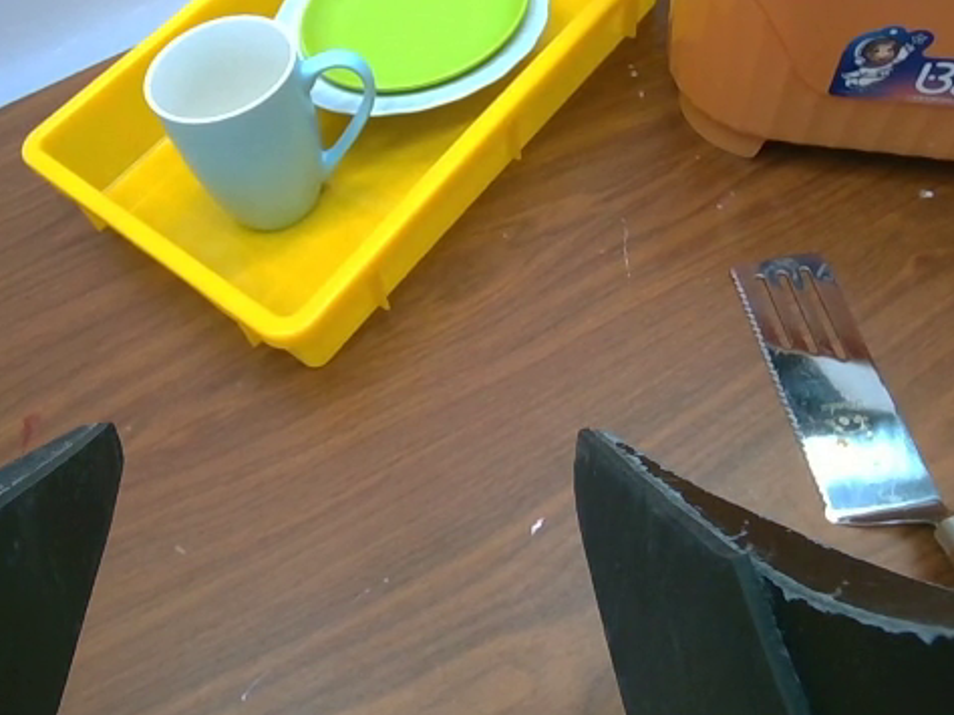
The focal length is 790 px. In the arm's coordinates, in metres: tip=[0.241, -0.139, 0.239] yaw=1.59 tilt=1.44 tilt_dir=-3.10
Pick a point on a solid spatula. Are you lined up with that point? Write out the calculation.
Solid spatula: at (872, 480)
Spot straight below the gripper: (472, 665)
Error right in the image ≈ 0.181 m
Error up in the image ≈ 0.067 m
Image right, in the arm's axes = (cos(yaw), sin(yaw)) = (cos(1.59), sin(1.59)) = (-0.019, 1.000)
Image up, in the arm's axes = (-sin(yaw), cos(yaw)) = (-1.000, -0.019)
Move = error right · image right + error up · image up = 0.181 · (-0.019, 1.000) + 0.067 · (-1.000, -0.019) = (-0.070, 0.180) m
Goal = tip + move = (0.241, -0.139) + (-0.070, 0.180) = (0.171, 0.041) m
Distance to move = √((-0.070)² + 0.180²) = 0.193 m
Lined up (within 0.02 m)? 0.193 ≥ 0.02, so no
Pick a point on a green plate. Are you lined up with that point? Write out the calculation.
Green plate: at (425, 3)
Spot straight below the gripper: (472, 665)
Error right in the image ≈ 0.003 m
Error up in the image ≈ 0.391 m
Image right, in the arm's axes = (cos(yaw), sin(yaw)) = (cos(1.59), sin(1.59)) = (-0.019, 1.000)
Image up, in the arm's axes = (-sin(yaw), cos(yaw)) = (-1.000, -0.019)
Move = error right · image right + error up · image up = 0.003 · (-0.019, 1.000) + 0.391 · (-1.000, -0.019) = (-0.391, -0.004) m
Goal = tip + move = (0.241, -0.139) + (-0.391, -0.004) = (-0.150, -0.143) m
Distance to move = √((-0.391)² + (-0.004)²) = 0.391 m
Lined up (within 0.02 m)? 0.391 ≥ 0.02, so no
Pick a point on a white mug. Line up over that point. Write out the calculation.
White mug: at (228, 87)
Spot straight below the gripper: (472, 665)
Error right in the image ≈ -0.104 m
Error up in the image ≈ 0.282 m
Image right, in the arm's axes = (cos(yaw), sin(yaw)) = (cos(1.59), sin(1.59)) = (-0.019, 1.000)
Image up, in the arm's axes = (-sin(yaw), cos(yaw)) = (-1.000, -0.019)
Move = error right · image right + error up · image up = -0.104 · (-0.019, 1.000) + 0.282 · (-1.000, -0.019) = (-0.280, -0.109) m
Goal = tip + move = (0.241, -0.139) + (-0.280, -0.109) = (-0.039, -0.248) m
Distance to move = √((-0.280)² + (-0.109)²) = 0.300 m
Lined up before the move (within 0.02 m)? 0.300 ≥ 0.02, so no
